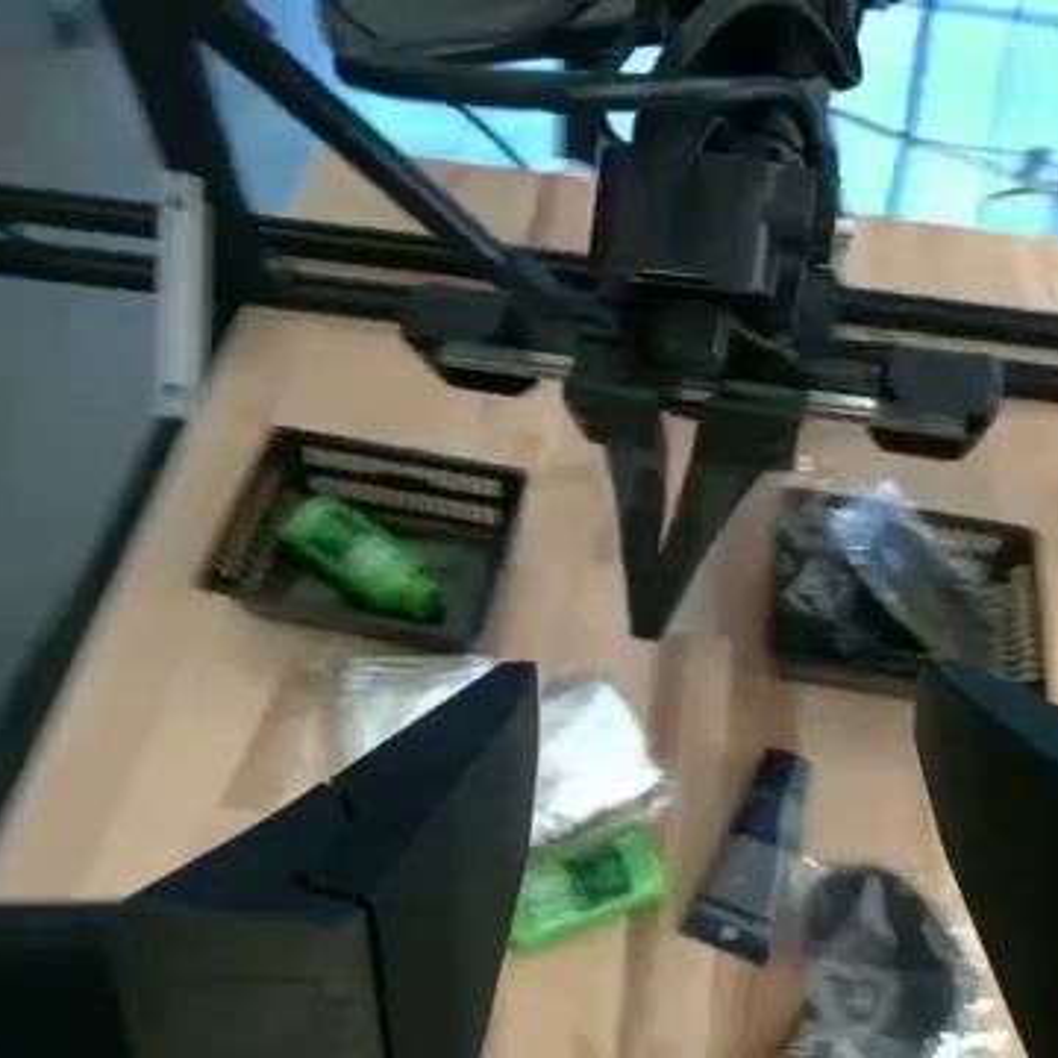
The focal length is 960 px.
The real-world length of the dark blue tube comes to approximately 10.2 cm.
To grasp the dark blue tube, the gripper must open about 3.8 cm.
